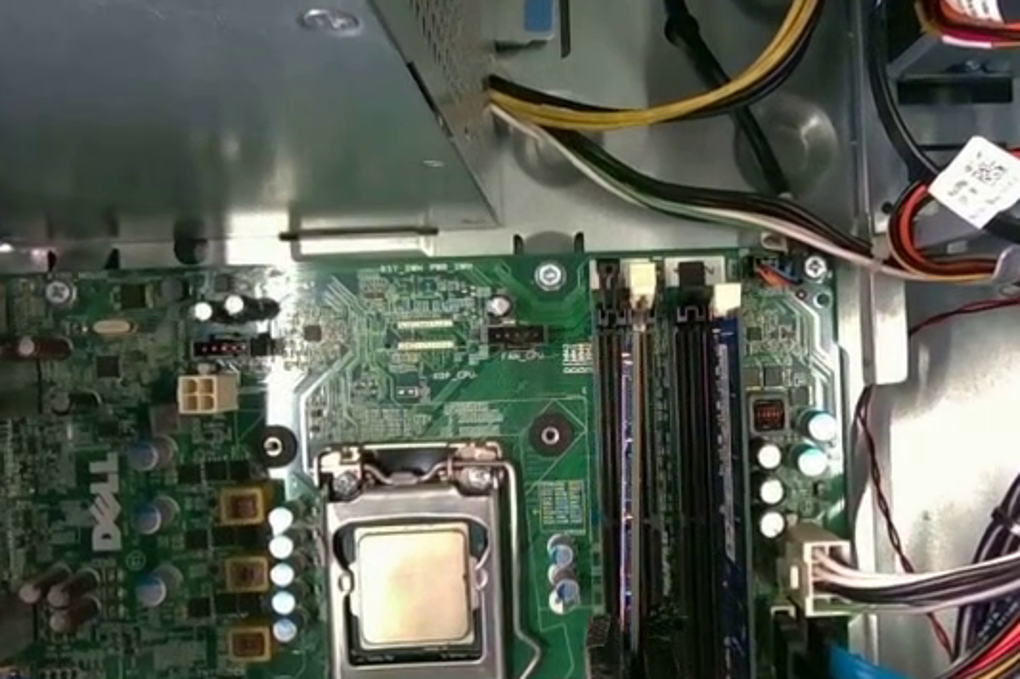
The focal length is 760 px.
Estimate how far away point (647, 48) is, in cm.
22.0
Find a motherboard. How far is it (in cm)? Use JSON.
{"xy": [301, 503], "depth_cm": 20.4}
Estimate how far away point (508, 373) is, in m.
0.208
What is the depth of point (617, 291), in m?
0.204
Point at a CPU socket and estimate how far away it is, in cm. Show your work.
Pixel: (410, 513)
Edges: (327, 570), (502, 568)
Size in the image = √((502 - 327)² + (570 - 568)²) = 175 px
Actual size ≈ 4.6 cm
Depth = focal length · actual size / size in the image = 760 · 4.6 / 175 = 20.0 cm
